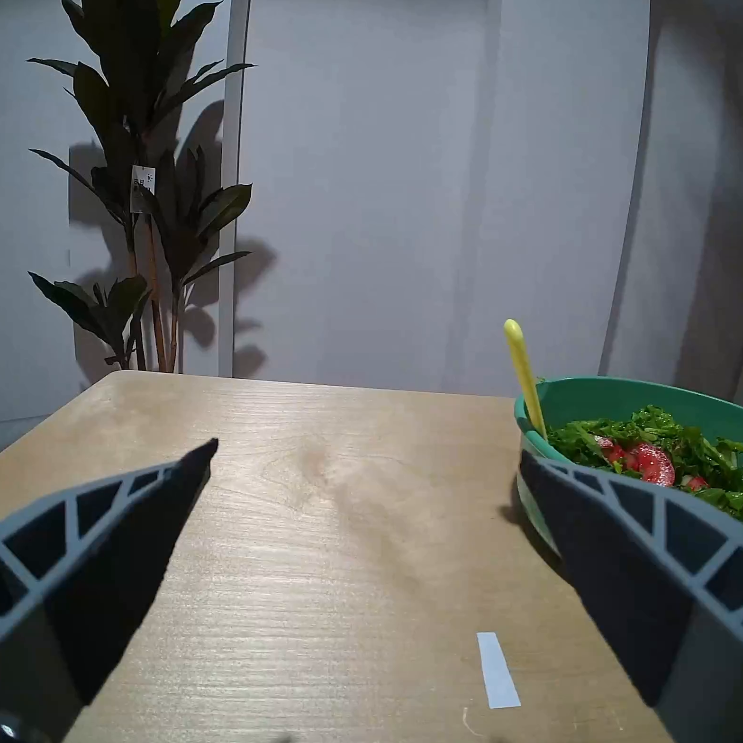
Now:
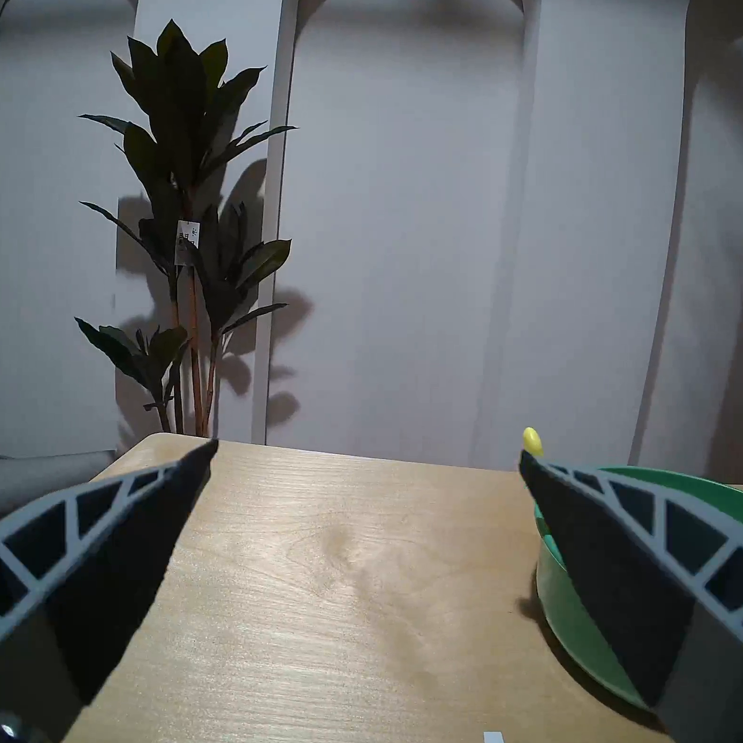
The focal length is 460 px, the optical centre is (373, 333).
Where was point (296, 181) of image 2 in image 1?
[255, 125]
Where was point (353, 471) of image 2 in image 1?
[326, 398]
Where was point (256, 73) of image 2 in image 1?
[212, 7]
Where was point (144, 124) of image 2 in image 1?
[95, 65]
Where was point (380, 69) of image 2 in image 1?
[341, 8]
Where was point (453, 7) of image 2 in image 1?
out of view
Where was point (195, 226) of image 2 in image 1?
[151, 172]
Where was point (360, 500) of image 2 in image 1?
[335, 423]
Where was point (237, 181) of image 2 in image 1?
[193, 124]
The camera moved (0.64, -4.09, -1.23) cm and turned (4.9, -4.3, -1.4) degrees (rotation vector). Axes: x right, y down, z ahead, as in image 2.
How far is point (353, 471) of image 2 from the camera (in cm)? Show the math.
Match in image 1: (326, 398)
Lens distortion: small
Corrected for the turn = (326, 398) rotated by (-4.9, 4.3, 1.4) degrees = (358, 438)
Disparity in y = 438 − 471 = -33 px
Pixels from centre = 438 − 333 = 105 px
Depth = (focal length × move down − pixels from centre × move ahead) / disparity = (460 × (-4.09) − 105 × (-1.23)) / (-33) = (-1881.4 − (-129.15)) / (-33) = -1752.25 / (-33) = 53.1 cm
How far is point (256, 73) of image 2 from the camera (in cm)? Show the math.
Match in image 1: (212, 7)
Lens distortion: too large to triangulate
Depth ≈ 113.7 cm
